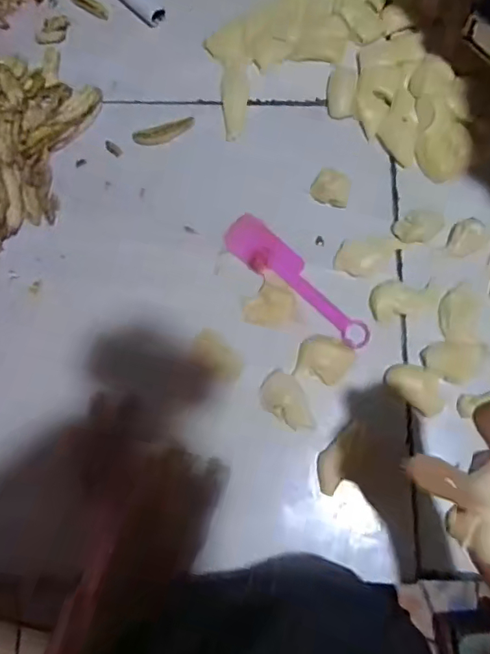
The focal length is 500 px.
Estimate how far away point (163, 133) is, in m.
0.571
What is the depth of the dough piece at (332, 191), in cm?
54.4
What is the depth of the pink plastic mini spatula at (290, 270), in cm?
52.2
